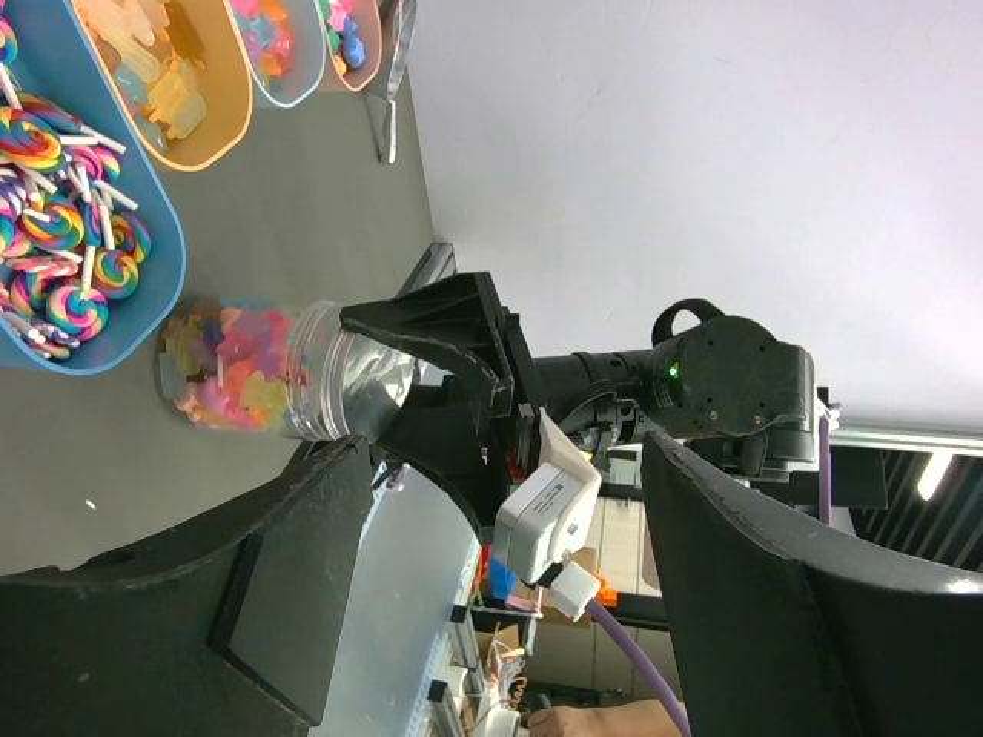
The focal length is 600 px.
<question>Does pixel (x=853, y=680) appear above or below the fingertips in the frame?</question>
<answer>Below</answer>
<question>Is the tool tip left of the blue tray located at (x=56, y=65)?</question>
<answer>No</answer>
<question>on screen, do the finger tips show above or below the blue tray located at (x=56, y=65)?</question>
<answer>Below</answer>
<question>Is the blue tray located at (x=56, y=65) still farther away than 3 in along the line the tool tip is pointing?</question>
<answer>Yes</answer>
